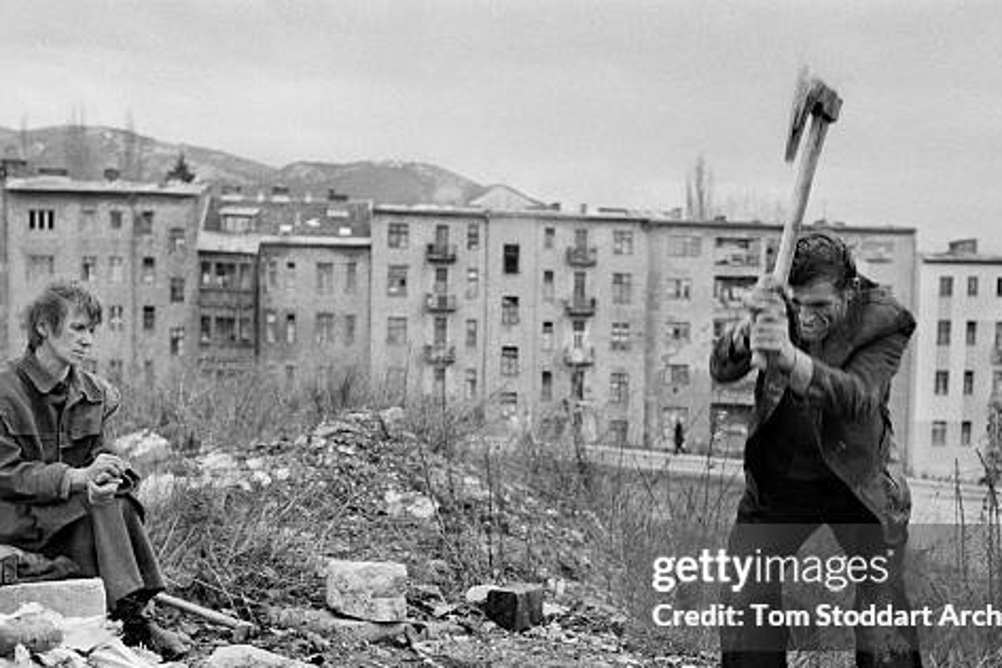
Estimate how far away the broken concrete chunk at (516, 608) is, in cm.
576.2
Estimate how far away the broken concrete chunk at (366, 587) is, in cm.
528.5
